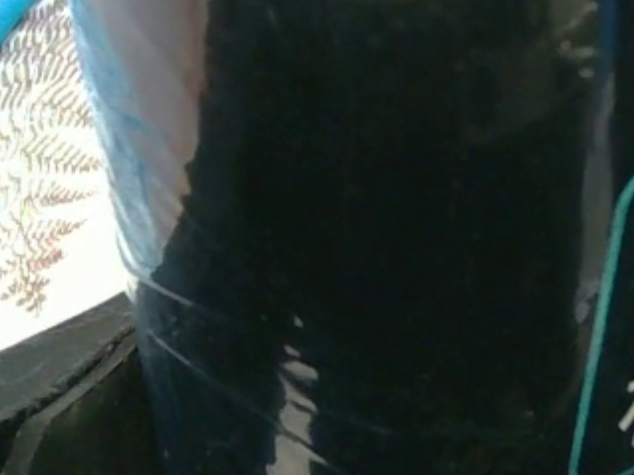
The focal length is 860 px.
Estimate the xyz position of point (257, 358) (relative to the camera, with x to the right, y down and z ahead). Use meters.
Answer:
(-0.004, 0.009, 0.070)

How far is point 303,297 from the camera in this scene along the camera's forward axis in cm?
6.4

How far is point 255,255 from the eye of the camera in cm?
6.3

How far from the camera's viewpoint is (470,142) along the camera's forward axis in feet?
0.172

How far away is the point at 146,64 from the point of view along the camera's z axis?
2.36 inches

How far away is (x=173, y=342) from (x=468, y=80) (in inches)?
1.58

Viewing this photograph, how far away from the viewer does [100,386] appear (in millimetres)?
96

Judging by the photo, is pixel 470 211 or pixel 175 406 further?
pixel 175 406

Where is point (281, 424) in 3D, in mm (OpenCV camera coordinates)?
(-2, 15, 73)

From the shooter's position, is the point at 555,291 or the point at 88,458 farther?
the point at 88,458

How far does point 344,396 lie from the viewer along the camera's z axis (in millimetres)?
68

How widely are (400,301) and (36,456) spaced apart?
0.041 meters

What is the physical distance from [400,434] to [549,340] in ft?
0.048

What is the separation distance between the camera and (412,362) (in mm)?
64

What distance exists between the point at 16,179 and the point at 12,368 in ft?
0.951

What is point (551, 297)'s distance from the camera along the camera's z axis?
0.059 metres

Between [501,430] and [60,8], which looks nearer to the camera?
[501,430]

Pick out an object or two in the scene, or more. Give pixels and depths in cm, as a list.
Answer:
- tube (444,62): 5.0 cm
